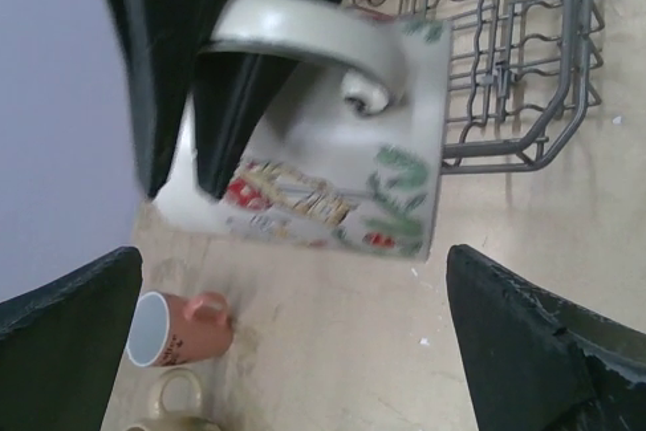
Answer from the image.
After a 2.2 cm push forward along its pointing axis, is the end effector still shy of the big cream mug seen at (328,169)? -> yes
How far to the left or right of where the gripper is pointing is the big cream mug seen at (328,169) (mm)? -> right 11
